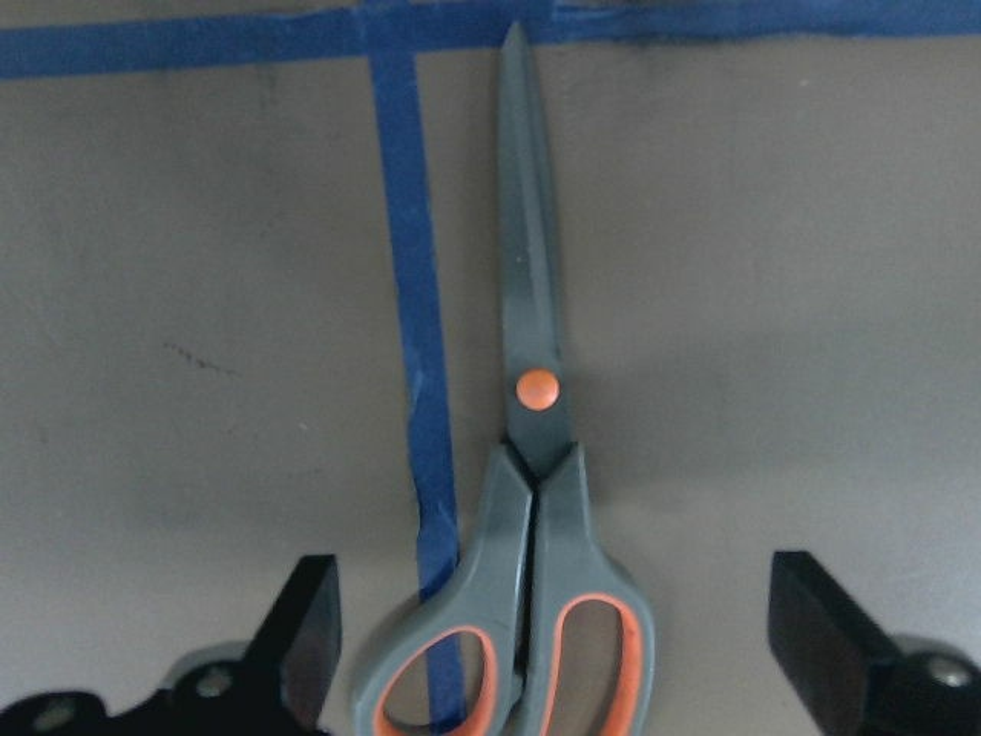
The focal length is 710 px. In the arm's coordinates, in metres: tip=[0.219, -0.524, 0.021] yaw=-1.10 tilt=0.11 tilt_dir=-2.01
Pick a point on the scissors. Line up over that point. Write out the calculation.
Scissors: pixel (532, 525)
Going straight down, the gripper lands at: (538, 580)
Error right in the picture ≈ -0.001 m
Error up in the picture ≈ 0.014 m
Picture right, in the arm's axes = (cos(yaw), sin(yaw)) = (cos(-1.10), sin(-1.10)) = (0.454, -0.891)
Picture up, in the arm's axes = (-sin(yaw), cos(yaw)) = (0.891, 0.454)
Move = error right · picture right + error up · picture up = -0.001 · (0.454, -0.891) + 0.014 · (0.891, 0.454) = (0.012, 0.007) m
New position = tip + move = (0.219, -0.524) + (0.012, 0.007) = (0.231, -0.517) m
Distance to move = √(0.012² + 0.007²) = 0.014 m
Lined up before moving (within 0.02 m)? 0.014 < 0.02, so yes
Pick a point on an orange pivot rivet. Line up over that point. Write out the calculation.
Orange pivot rivet: pixel (537, 391)
Going straight down, the gripper lands at: (538, 580)
Error right in the picture ≈ -0.001 m
Error up in the picture ≈ 0.050 m
Picture right, in the arm's axes = (cos(yaw), sin(yaw)) = (cos(-1.10), sin(-1.10)) = (0.454, -0.891)
Picture up, in the arm's axes = (-sin(yaw), cos(yaw)) = (0.891, 0.454)
Move = error right · picture right + error up · picture up = -0.001 · (0.454, -0.891) + 0.050 · (0.891, 0.454) = (0.044, 0.024) m
New position = tip + move = (0.219, -0.524) + (0.044, 0.024) = (0.263, -0.500) m
Distance to move = √(0.044² + 0.024²) = 0.050 m
Lined up before moving (within 0.02 m)? 0.050 ≥ 0.02, so no
